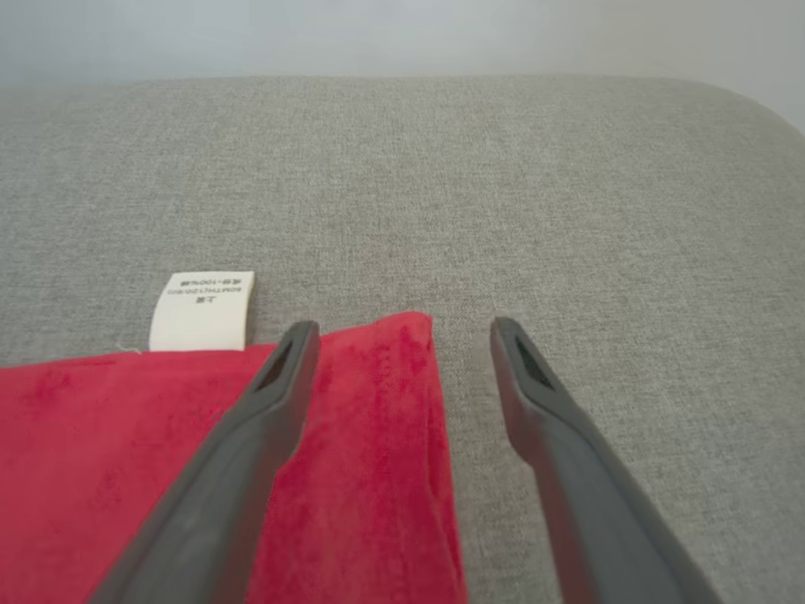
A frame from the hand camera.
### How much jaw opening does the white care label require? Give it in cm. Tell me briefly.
Approximately 3 cm.

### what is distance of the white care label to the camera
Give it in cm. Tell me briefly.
Approximately 14 cm.

